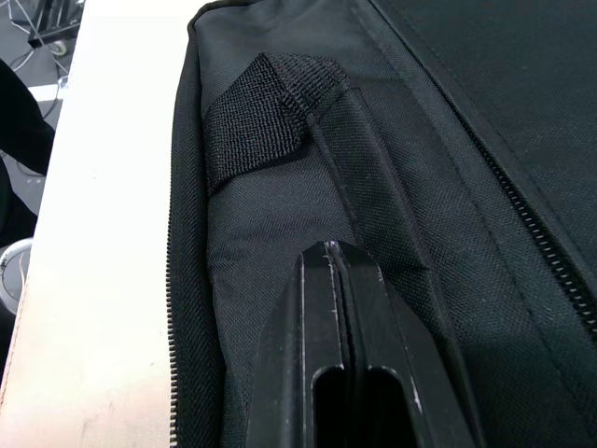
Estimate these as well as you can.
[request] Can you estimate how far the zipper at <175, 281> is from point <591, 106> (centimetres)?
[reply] 13.7 centimetres.
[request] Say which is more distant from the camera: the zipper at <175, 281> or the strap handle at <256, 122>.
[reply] The strap handle.
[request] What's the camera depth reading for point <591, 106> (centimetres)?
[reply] 11.0 centimetres.
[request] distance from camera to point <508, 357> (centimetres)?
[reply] 7.7 centimetres.
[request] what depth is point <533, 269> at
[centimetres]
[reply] 8.4 centimetres.
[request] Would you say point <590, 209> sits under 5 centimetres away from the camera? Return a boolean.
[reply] False
